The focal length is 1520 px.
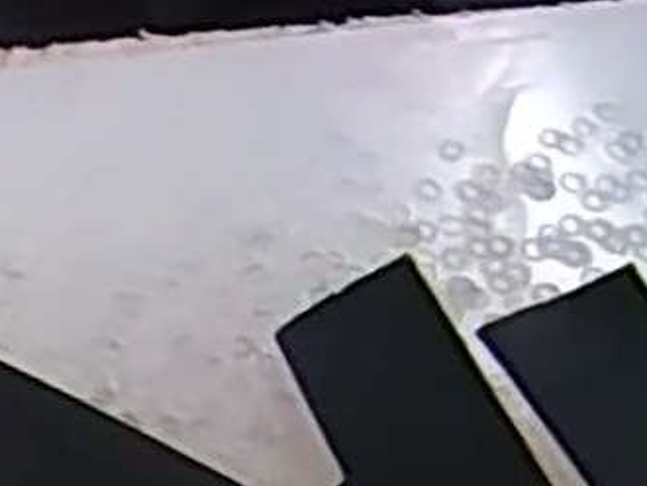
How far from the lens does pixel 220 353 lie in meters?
0.19

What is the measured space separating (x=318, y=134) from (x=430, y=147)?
0.62 inches

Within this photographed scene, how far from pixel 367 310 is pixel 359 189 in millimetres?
27

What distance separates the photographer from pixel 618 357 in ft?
0.59

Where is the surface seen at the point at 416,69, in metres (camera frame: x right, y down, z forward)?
(0.014, -0.025, 0.224)

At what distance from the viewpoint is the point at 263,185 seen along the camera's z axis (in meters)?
0.21

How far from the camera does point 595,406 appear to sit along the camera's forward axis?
0.571 ft

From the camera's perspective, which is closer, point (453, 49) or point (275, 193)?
point (275, 193)

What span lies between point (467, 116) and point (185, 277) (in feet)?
0.16

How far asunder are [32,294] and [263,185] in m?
0.04

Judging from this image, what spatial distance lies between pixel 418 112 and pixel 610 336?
50mm

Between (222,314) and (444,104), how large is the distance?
0.05 metres

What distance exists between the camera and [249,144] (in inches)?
8.34

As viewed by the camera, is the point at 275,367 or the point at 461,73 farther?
the point at 461,73

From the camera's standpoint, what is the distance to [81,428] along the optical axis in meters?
0.16

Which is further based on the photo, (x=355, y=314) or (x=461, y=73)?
(x=461, y=73)

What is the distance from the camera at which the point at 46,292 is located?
193mm

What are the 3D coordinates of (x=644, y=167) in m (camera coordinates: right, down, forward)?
(0.045, -0.011, 0.216)

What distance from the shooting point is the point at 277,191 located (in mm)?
205

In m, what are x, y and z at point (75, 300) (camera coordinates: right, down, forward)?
(-0.031, 0.007, 0.193)

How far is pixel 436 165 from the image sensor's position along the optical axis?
0.21 metres
